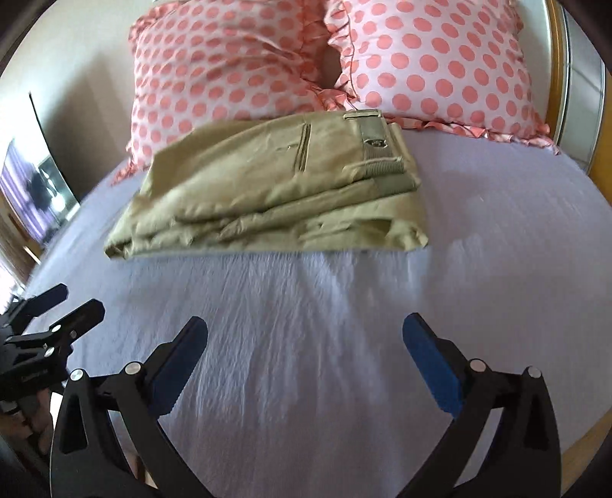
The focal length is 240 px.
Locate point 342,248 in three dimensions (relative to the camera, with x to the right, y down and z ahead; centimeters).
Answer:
(2.5, 0.0, 16.0)

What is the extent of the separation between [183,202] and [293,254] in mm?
107

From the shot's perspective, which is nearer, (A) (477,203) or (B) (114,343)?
(B) (114,343)

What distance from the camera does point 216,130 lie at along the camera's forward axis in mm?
297

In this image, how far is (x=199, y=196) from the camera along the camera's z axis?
0.614ft

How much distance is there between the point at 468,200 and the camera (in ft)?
0.592

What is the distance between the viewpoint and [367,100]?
11.99 inches

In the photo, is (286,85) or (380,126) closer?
(380,126)

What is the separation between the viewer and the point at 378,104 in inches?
11.76

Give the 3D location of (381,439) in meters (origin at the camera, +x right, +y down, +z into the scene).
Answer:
(0.037, 0.093, 0.083)

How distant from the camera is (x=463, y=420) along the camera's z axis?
40mm

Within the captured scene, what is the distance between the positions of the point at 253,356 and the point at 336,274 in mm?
73

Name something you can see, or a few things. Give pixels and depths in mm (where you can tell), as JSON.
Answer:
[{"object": "dark screen", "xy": [34, 192]}, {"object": "pants", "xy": [275, 188], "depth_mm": 172}]

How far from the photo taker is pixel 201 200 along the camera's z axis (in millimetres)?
178

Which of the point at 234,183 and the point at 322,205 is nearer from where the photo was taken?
the point at 322,205

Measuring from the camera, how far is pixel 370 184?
0.545 feet

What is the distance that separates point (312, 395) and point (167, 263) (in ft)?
0.543

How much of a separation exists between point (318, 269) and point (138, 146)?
1.547 ft
